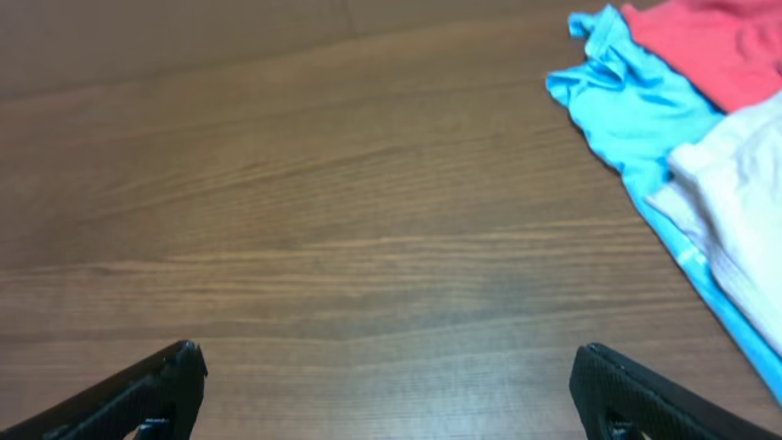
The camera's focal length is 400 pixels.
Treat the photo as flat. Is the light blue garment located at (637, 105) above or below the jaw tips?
above
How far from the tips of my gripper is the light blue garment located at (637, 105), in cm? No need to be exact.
40
